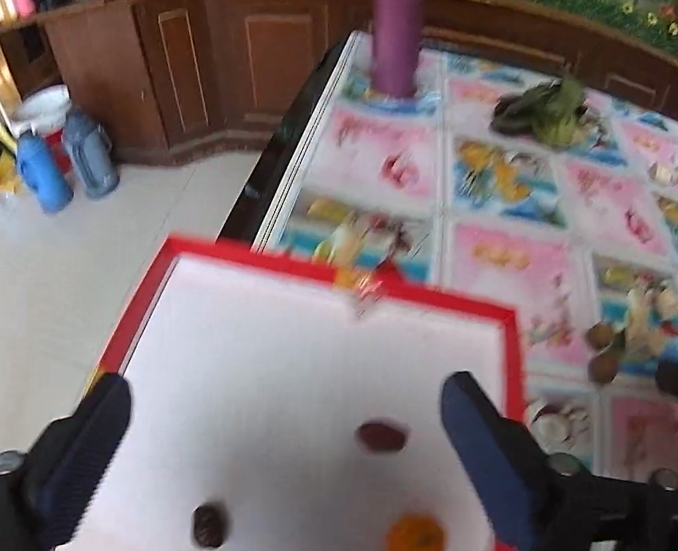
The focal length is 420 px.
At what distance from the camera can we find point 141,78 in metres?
1.214

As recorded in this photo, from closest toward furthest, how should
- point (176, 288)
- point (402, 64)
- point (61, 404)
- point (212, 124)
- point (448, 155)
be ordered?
1. point (176, 288)
2. point (448, 155)
3. point (402, 64)
4. point (61, 404)
5. point (212, 124)

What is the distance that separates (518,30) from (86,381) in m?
1.676

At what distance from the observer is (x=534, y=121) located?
1.469 feet

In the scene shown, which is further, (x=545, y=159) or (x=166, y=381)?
(x=545, y=159)

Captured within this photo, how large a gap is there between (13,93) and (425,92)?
186.5 centimetres

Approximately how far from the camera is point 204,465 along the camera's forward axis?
220 mm

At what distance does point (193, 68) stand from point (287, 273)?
1.322 metres

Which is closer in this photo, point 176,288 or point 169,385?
point 169,385

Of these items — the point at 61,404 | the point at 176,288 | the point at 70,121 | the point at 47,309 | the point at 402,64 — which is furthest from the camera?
the point at 70,121

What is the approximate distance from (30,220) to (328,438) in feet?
5.566

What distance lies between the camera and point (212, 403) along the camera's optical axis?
245 mm

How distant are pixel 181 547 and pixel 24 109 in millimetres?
1894

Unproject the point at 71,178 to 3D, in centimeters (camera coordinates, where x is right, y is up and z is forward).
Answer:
(-110.7, 40.6, 145.3)

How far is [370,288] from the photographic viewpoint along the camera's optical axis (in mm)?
285

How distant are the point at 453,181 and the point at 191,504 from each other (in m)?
0.367

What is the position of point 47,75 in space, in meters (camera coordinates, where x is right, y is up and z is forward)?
(-1.358, 0.964, 1.463)

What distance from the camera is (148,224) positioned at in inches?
53.42

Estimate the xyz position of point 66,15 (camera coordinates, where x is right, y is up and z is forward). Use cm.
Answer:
(-90.0, 89.9, 99.5)

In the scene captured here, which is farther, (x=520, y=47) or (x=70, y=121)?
(x=70, y=121)

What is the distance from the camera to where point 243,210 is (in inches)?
14.95

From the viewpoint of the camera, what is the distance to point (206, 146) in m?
1.553

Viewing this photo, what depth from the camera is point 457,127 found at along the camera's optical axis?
1.555ft
